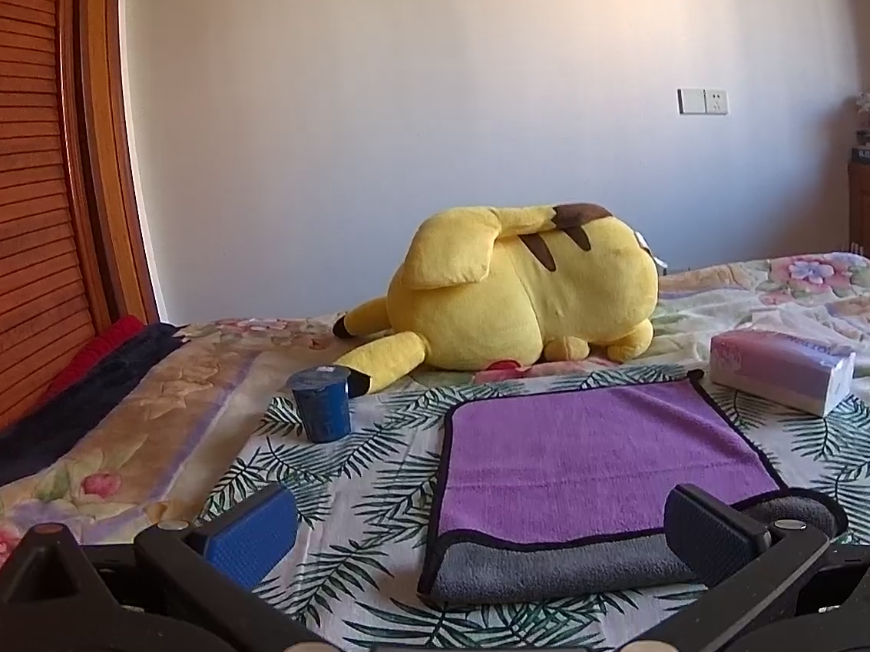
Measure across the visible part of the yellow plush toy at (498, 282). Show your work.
True size ≈ 20.7 cm
Edges: (491, 207), (507, 364)
Size in pixels = sqrt((507 - 491)^2 + (364 - 207)^2) = 158 px
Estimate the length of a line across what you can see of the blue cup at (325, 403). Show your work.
True size ≈ 5.5 cm
Edges: (297, 412), (350, 396)
Size in pixels = sqrt((350 - 297)^2 + (412 - 396)^2) = 55 px
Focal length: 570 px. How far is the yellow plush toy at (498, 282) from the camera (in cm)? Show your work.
Depth = focal length * true size / size in pixels = 570 * 20.7 / 158 = 74.7 cm
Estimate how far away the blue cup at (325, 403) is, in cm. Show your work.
Depth = focal length * true size / size in pixels = 570 * 5.5 / 55 = 57.0 cm
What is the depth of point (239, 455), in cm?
51.4
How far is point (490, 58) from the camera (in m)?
1.488
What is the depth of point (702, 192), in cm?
161.8
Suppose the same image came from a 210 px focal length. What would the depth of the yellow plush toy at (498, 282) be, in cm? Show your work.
Depth = focal length * true size / size in pixels = 210 * 20.7 / 158 = 27.5 cm
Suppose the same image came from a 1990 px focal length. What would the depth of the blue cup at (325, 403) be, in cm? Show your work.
Depth = focal length * true size / size in pixels = 1990 * 5.5 / 55 = 199.0 cm
